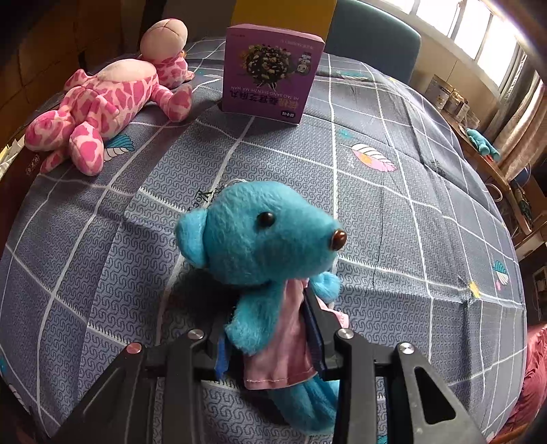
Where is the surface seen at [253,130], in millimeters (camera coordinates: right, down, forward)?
(-18, -124, 219)

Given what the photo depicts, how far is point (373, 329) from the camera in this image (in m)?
0.127

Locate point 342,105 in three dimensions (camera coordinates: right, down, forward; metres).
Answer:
(0.136, -0.247, 0.314)

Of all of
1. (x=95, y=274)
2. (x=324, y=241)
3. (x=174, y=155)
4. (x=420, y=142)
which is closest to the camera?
(x=324, y=241)

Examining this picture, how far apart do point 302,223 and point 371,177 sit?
0.176m

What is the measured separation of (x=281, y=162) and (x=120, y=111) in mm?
188

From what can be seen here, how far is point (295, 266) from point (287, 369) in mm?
48

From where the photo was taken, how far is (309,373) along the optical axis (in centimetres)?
8.1

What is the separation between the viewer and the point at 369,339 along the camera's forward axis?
0.123 m

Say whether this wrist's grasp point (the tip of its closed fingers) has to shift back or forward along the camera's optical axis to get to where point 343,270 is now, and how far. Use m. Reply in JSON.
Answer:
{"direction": "forward", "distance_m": 0.019}

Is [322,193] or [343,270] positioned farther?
[322,193]

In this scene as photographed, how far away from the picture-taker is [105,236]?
12.5 centimetres

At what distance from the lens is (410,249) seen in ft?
0.565

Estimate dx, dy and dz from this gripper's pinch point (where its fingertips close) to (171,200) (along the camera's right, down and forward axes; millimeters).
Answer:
(-77, -66, 22)

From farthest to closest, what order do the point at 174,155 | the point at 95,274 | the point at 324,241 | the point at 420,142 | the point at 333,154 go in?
the point at 420,142 → the point at 333,154 → the point at 174,155 → the point at 95,274 → the point at 324,241

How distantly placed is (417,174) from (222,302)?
1.004ft

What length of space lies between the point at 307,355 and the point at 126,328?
0.106m

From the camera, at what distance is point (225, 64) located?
17.1 cm

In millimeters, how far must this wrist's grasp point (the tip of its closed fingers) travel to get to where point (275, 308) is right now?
40

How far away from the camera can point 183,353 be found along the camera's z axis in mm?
65

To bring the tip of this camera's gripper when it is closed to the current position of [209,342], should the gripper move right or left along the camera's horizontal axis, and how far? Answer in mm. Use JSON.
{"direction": "left", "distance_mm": 25}

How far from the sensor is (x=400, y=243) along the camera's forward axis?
0.173 m

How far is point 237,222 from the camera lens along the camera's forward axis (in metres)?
0.092

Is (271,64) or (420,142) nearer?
(271,64)

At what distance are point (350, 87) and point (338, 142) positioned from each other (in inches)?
9.75

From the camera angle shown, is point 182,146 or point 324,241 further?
point 182,146

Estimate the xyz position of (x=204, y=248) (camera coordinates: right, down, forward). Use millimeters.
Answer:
(-30, 4, 94)
